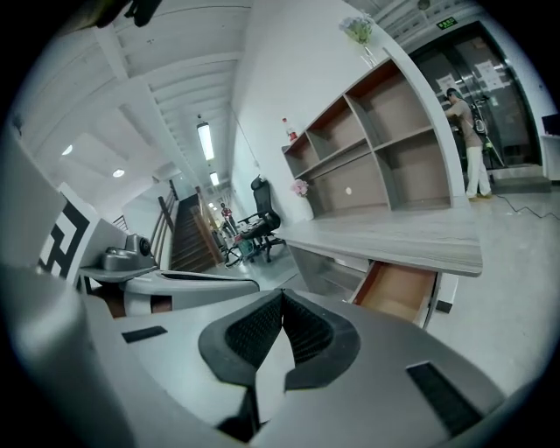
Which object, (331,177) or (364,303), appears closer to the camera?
(364,303)

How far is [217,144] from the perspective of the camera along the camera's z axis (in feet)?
8.247

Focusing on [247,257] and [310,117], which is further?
[247,257]

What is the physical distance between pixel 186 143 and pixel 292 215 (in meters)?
2.493

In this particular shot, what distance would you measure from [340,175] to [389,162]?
0.318 metres

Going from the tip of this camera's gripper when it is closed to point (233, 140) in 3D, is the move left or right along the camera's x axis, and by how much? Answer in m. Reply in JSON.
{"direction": "left", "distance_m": 0.968}

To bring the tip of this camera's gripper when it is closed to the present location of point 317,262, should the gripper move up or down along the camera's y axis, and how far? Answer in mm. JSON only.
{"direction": "down", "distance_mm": 226}

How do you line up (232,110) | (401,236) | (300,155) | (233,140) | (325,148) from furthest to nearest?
(233,140)
(232,110)
(300,155)
(325,148)
(401,236)

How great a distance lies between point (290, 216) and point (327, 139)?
1.039 meters

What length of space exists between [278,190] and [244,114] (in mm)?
1156

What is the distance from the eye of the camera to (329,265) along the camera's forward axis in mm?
1041

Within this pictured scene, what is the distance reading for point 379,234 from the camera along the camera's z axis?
1.205 ft

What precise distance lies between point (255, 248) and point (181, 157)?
7.802 ft

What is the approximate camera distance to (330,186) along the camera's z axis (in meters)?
0.876

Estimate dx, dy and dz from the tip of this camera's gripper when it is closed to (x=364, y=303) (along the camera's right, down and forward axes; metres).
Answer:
(0.259, 0.181, 0.230)

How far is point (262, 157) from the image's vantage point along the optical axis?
5.049ft

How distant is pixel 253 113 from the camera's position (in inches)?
48.18

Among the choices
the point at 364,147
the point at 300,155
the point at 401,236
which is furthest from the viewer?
the point at 300,155

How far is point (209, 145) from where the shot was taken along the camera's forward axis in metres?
2.023

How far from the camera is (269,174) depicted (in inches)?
62.56

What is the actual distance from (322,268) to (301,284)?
28.1 centimetres

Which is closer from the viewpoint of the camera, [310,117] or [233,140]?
[310,117]

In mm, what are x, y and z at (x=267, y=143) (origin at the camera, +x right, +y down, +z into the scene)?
(-169, -917, 1301)

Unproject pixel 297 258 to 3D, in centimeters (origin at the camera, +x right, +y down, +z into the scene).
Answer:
(11.1, 22.9, 94.7)

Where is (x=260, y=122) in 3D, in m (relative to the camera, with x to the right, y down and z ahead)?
(-0.244, -1.140, 1.208)

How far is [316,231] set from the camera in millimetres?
671

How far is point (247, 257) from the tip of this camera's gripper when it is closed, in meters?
2.075
